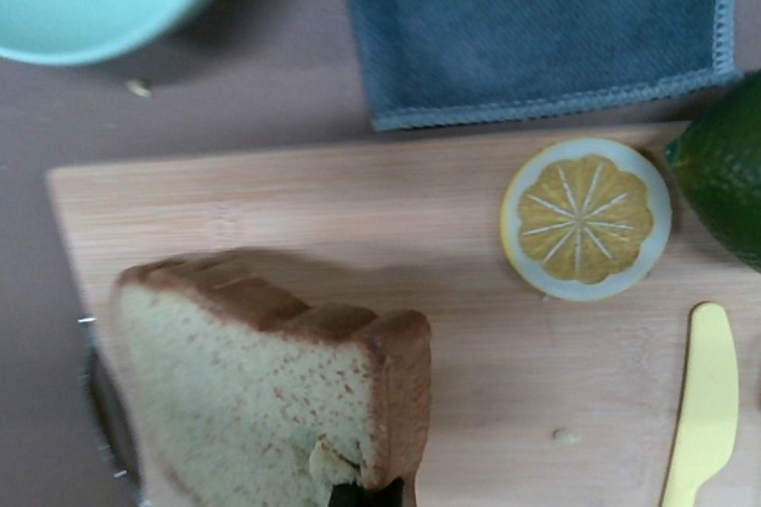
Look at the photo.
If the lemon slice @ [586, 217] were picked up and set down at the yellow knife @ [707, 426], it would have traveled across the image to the right.
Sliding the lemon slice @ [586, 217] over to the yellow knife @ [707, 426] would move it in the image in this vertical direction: down.
